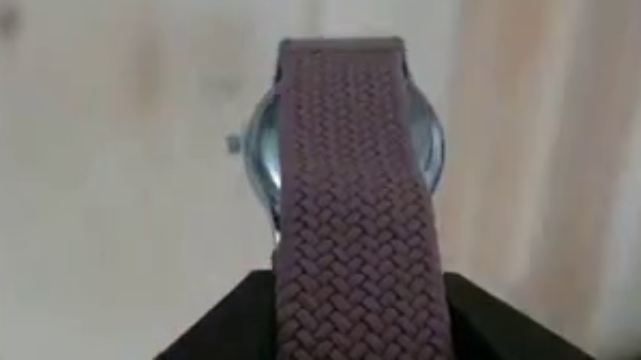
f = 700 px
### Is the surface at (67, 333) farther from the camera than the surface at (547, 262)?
nope

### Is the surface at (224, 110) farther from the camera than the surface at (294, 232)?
yep

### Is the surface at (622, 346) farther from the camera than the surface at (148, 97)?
yep

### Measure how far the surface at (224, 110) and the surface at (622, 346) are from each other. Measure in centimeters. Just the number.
20.8

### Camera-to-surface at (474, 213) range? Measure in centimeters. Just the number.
23.1

